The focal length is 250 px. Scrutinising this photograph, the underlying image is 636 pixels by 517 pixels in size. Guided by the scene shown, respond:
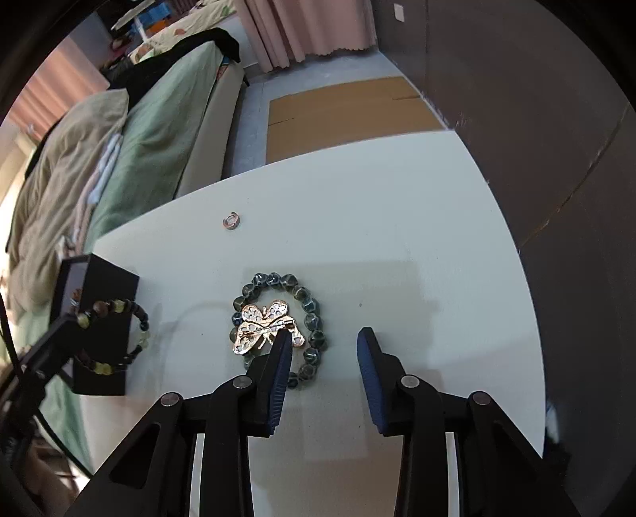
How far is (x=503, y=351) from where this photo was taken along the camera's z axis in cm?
10.3

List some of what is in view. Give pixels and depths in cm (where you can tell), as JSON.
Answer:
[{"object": "grey-green bead bracelet", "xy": [314, 318]}, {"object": "gold butterfly brooch", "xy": [264, 326], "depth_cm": 13.7}, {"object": "small ring", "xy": [231, 220]}]

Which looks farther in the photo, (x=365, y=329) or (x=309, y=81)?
(x=309, y=81)

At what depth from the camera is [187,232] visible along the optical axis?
184mm

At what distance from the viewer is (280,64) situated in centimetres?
101.1

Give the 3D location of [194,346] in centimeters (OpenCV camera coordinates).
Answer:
(-8.8, 5.0, 14.8)

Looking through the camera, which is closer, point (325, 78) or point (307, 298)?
point (307, 298)

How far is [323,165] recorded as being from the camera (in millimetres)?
171

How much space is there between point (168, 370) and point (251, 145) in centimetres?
95.2

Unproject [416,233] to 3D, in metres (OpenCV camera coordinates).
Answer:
(0.057, -0.024, 0.138)

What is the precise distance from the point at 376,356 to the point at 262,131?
3.459 feet

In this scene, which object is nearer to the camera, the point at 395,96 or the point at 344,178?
the point at 344,178

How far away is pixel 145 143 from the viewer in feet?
1.18

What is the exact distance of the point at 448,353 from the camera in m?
0.11

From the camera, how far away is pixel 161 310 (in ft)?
0.54

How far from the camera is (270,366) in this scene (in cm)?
8.9

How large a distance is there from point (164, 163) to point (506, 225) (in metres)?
0.59

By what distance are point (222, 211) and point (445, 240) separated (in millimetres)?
164
